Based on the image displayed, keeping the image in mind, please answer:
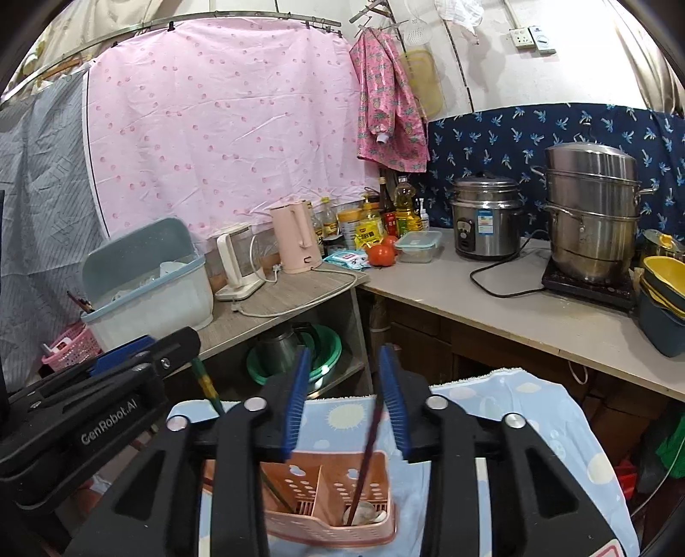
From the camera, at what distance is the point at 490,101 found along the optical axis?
2.566 ft

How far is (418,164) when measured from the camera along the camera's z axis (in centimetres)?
107.9

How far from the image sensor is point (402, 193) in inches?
39.16

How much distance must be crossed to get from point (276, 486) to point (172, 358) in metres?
0.236

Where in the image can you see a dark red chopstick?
(370,446)

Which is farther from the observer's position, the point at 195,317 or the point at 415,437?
the point at 195,317

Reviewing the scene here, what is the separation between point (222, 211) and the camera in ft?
2.792

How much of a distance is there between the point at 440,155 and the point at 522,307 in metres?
0.818

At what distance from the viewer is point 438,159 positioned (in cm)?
104.8

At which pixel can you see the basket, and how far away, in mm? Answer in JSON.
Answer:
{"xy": [300, 471], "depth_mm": 223}

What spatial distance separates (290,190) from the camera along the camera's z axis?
99.8 cm

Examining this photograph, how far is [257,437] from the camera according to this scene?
0.210 ft

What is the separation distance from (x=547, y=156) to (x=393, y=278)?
581mm

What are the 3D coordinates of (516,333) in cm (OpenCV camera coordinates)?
(34.5, 9.0, 44.6)

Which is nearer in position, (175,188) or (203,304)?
(203,304)

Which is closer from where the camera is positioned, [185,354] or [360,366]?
[185,354]

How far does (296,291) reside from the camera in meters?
0.784

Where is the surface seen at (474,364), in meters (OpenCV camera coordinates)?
(0.401, 0.235, 0.730)

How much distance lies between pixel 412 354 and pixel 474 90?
3.781ft
